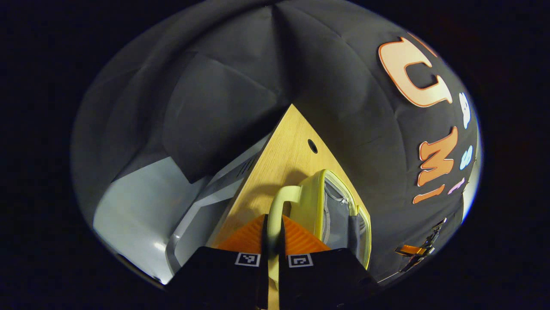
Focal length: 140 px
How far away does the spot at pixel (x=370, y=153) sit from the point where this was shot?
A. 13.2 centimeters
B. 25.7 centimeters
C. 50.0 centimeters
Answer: C.
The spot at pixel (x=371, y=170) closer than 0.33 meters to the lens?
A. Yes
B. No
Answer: B.
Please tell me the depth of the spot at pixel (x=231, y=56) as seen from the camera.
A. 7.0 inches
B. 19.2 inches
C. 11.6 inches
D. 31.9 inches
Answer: C.
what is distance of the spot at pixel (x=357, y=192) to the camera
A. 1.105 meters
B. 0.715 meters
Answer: B.
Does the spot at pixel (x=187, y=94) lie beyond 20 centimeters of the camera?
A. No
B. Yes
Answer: B.
